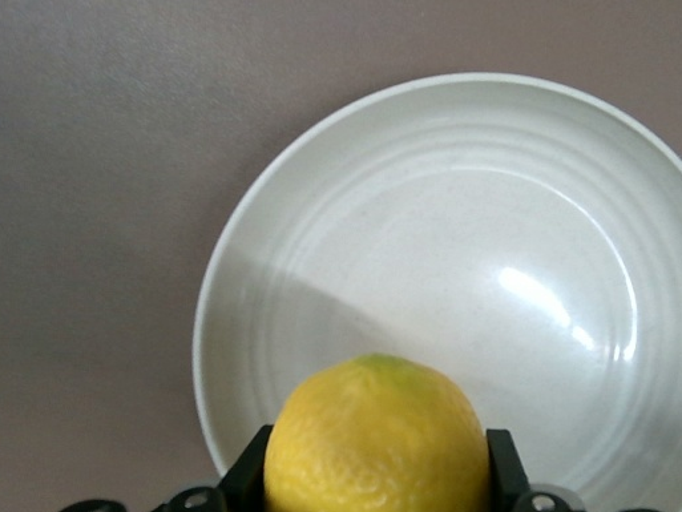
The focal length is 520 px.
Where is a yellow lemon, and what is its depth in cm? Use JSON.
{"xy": [376, 472], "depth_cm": 11.5}
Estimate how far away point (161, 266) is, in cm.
19.2
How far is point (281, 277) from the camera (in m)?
0.19
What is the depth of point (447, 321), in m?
0.20
